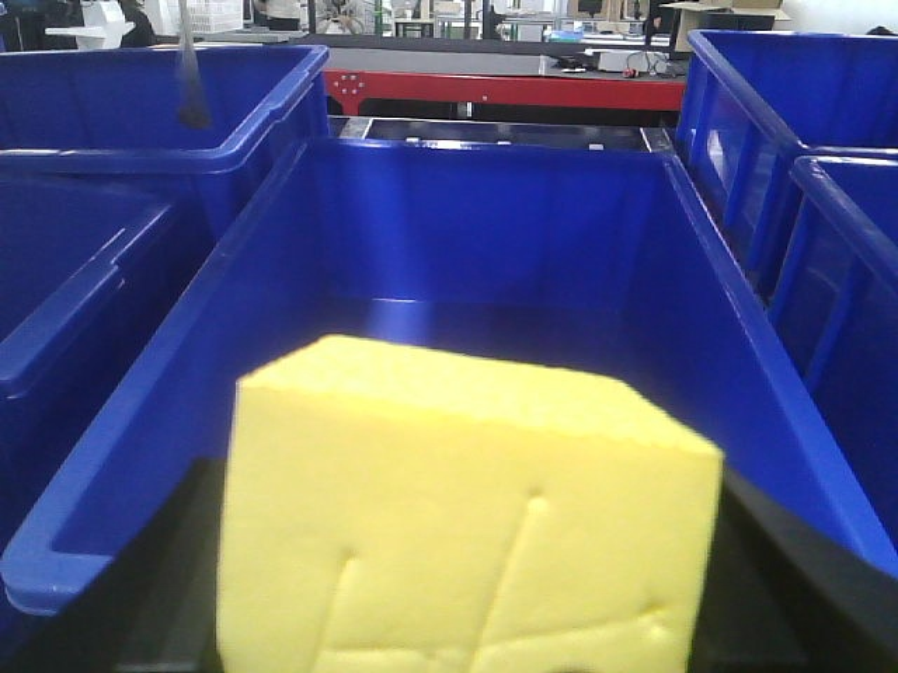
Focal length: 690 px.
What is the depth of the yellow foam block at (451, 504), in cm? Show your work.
Real size ≈ 5.6 cm
Opposite edges: (223, 504), (717, 504)
Size in the image = 717 - 223 = 494 px
Depth = focal length * real size / size in the image = 690 * 5.6 / 494 = 7.8 cm
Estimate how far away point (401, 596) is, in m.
0.078
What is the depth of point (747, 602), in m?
0.083
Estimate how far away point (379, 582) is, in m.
0.077
